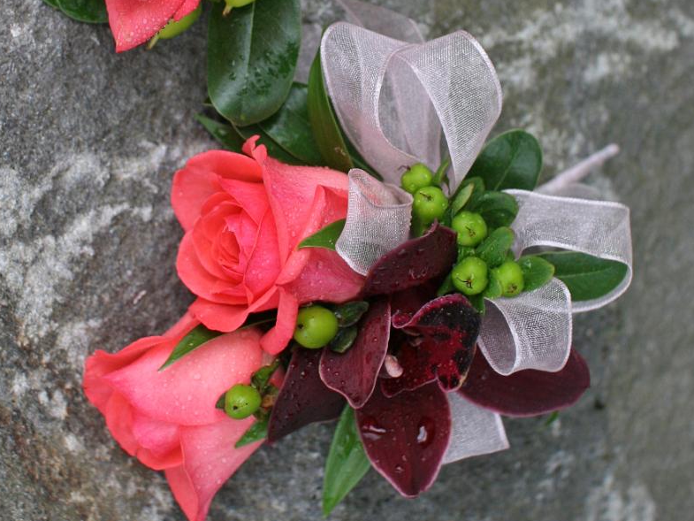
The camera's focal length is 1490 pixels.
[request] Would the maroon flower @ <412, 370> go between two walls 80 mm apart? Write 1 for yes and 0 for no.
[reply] 1
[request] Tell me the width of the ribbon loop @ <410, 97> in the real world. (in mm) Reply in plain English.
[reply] About 39 mm.
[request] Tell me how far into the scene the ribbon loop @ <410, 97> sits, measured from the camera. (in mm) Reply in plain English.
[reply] I'd estimate 342 mm.
